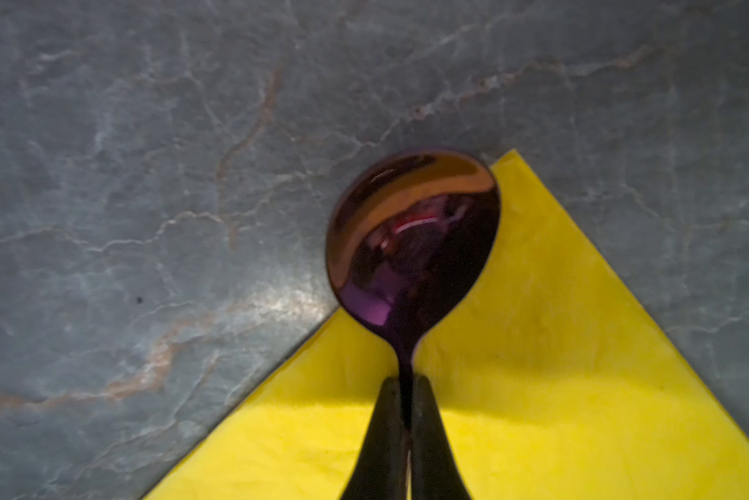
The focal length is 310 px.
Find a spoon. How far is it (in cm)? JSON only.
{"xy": [412, 230], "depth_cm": 7.6}
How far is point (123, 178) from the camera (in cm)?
8.3
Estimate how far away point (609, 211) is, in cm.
8.1
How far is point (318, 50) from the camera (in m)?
0.073
